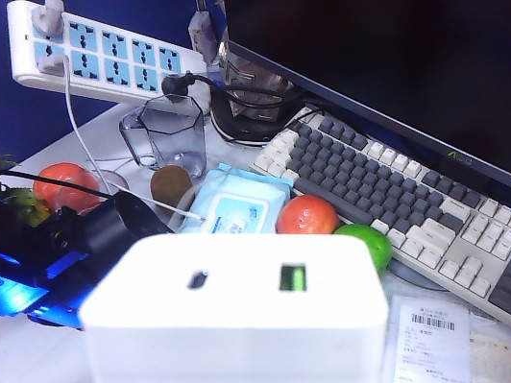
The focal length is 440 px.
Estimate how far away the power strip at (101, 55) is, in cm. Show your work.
Physical size ≈ 10.6 cm
Edges: (89, 97), (110, 26)
Size in the image = √((110 - 89)² + (97 - 26)²) = 74 px
Distance = focal length · physical size / size in the image = 440 · 10.6 / 74 = 63.0 cm
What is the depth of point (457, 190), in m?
0.57
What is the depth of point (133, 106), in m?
0.74
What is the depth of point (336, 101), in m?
0.49
